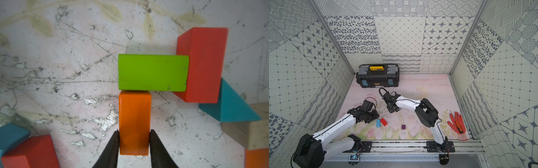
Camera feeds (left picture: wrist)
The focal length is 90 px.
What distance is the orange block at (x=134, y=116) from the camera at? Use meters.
0.088m
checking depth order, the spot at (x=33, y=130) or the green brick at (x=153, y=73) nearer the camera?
the green brick at (x=153, y=73)
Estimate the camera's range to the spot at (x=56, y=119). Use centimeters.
12.3cm
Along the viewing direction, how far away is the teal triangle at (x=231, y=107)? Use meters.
0.085m
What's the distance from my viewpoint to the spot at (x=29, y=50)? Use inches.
4.3in
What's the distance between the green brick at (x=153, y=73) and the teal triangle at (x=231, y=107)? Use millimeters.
77mm
